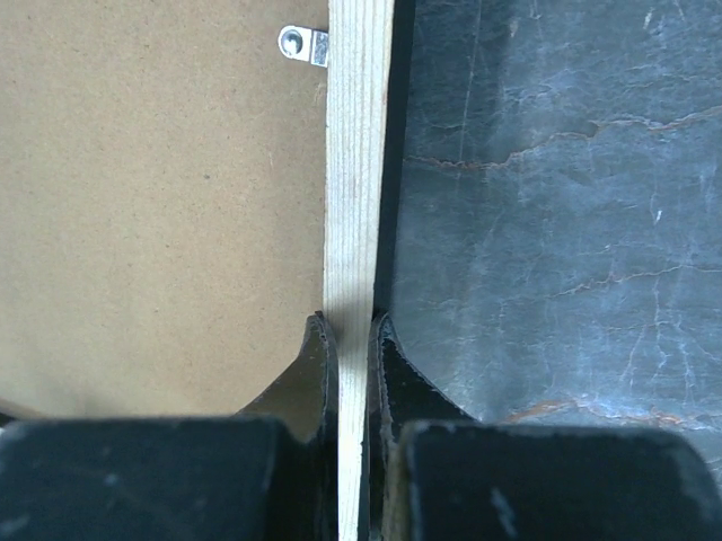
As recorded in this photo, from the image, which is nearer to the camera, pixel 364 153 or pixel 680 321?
pixel 364 153

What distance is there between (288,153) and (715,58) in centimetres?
14.3

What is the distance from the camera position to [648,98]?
157mm

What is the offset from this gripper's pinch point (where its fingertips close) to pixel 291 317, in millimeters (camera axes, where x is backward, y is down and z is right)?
(-65, 3, -29)

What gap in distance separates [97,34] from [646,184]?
8.23 inches

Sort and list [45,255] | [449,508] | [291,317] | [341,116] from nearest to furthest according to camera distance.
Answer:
[449,508]
[341,116]
[291,317]
[45,255]

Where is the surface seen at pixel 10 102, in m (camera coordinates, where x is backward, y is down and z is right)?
(-0.207, -0.072, -0.149)

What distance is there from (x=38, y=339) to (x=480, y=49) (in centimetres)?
26.4

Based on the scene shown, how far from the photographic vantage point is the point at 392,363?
103mm

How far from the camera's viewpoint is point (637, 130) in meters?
0.162

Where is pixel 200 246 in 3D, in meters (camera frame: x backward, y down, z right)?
(-0.212, -0.011, -0.070)

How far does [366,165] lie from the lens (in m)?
0.124

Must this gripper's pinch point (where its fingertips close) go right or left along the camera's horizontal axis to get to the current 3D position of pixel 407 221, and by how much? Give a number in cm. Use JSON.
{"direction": "right", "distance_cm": 2.0}

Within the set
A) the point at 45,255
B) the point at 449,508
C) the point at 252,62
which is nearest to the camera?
the point at 449,508

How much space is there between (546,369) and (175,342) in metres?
0.174

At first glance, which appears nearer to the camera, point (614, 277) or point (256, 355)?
point (614, 277)

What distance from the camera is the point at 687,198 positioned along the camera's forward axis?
0.550 ft

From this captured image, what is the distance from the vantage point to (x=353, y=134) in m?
0.124

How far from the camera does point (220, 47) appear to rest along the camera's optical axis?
17.5cm

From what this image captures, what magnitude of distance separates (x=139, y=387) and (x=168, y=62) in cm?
16.7

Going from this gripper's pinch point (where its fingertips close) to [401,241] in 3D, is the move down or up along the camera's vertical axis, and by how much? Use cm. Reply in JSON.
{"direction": "up", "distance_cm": 2.9}

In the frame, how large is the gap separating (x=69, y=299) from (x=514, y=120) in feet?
0.741

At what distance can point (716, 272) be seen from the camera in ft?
0.578

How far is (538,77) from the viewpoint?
0.162 meters

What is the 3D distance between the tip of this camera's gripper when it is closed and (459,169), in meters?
0.074

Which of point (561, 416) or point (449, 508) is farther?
point (561, 416)

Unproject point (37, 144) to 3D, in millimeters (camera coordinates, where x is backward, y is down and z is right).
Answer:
(-212, -55, -142)
